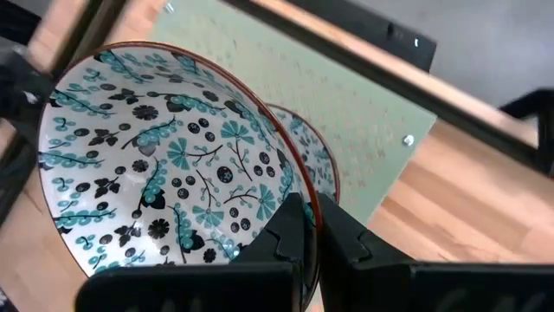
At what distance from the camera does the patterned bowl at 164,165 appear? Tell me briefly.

The z-distance from the camera to the patterned bowl at 164,165 is 0.165 meters.

